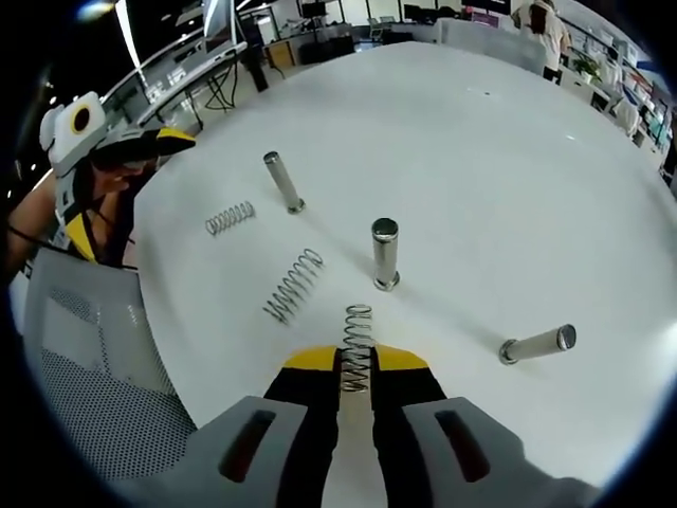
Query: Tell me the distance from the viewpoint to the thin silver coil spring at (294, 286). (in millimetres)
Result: Around 151 mm.
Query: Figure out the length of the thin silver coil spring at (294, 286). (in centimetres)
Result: Around 5.4 cm.
